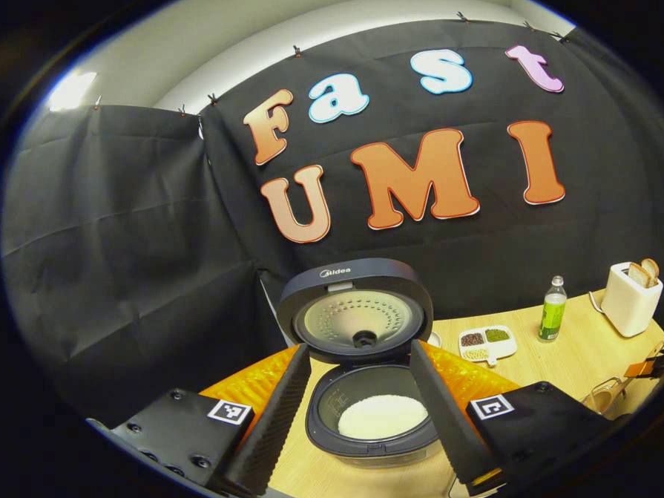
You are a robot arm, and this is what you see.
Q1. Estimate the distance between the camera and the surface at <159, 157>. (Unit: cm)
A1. About 74.4 centimeters

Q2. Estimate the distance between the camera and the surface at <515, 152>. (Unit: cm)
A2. About 46.5 centimeters

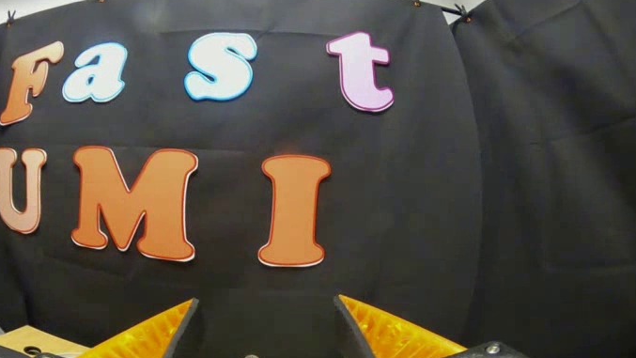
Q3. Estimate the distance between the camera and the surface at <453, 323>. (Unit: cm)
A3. About 75.5 centimeters

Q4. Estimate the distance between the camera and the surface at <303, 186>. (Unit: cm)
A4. About 72.4 centimeters

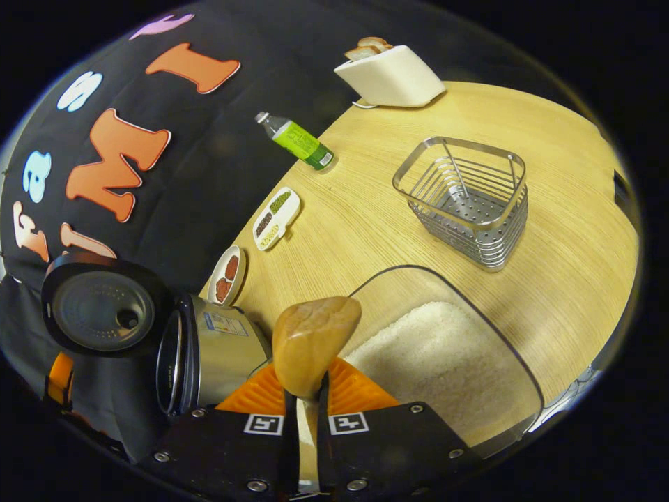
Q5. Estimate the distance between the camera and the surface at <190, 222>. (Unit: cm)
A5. About 62.0 centimeters

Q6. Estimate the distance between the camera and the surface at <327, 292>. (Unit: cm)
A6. About 32.2 centimeters

